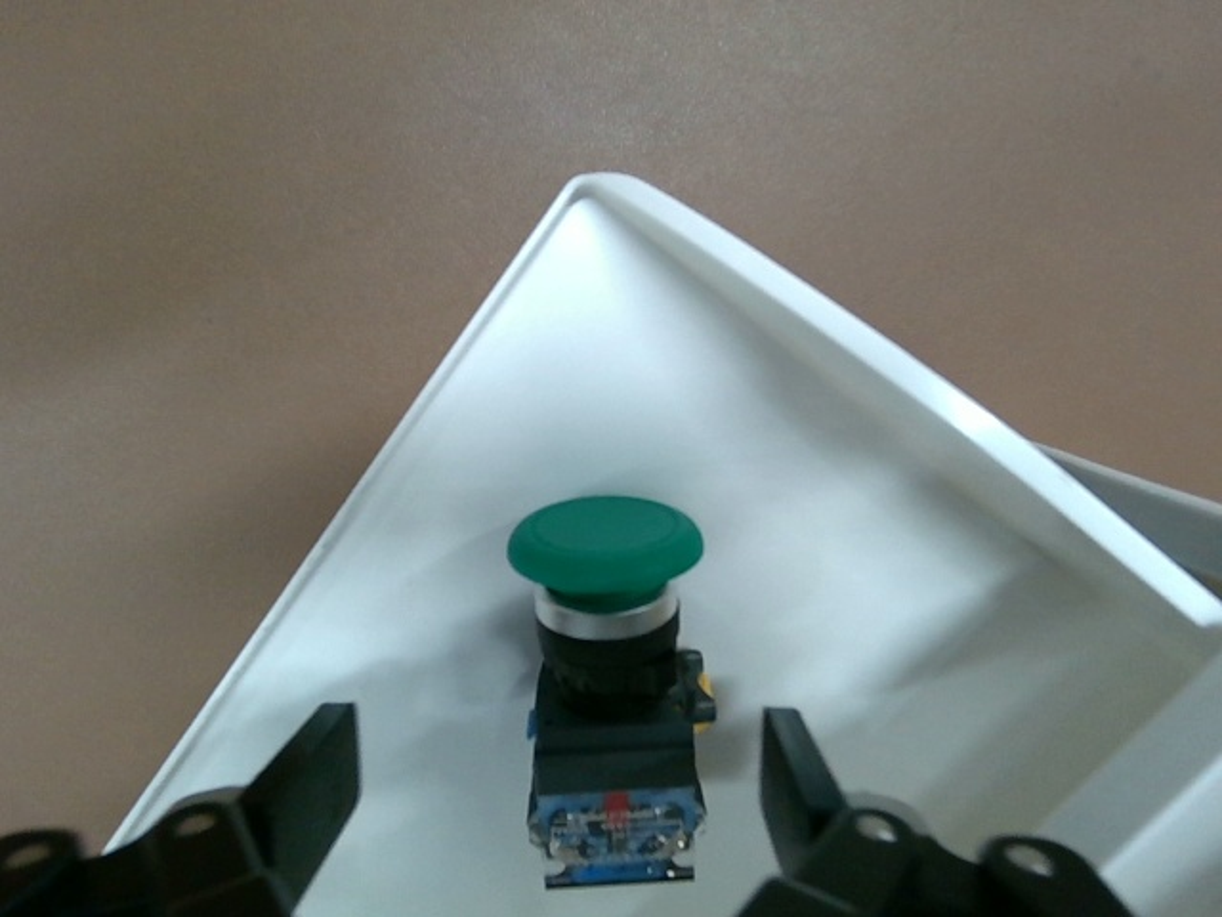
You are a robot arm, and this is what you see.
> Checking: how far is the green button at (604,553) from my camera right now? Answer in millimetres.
About 149 mm
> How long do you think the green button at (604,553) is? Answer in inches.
About 1.6 in
